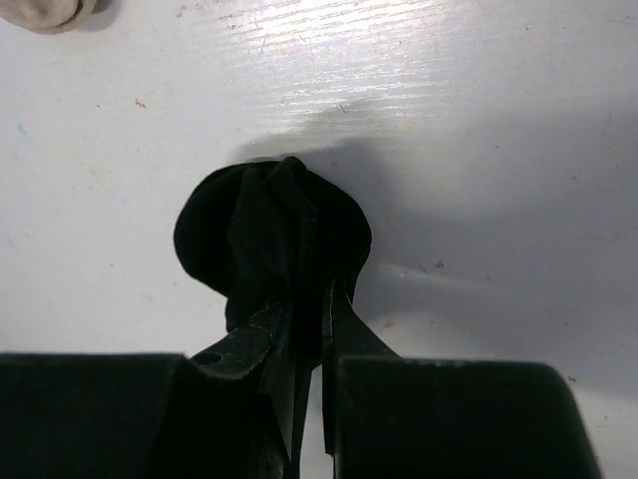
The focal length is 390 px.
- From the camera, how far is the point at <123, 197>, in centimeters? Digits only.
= 21.3
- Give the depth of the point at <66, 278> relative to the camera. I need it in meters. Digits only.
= 0.293
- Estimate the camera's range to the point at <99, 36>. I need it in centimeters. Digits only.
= 16.5
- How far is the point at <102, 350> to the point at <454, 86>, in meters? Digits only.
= 0.345
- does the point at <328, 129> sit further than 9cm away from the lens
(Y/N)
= Y
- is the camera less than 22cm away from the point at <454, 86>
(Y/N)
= Y
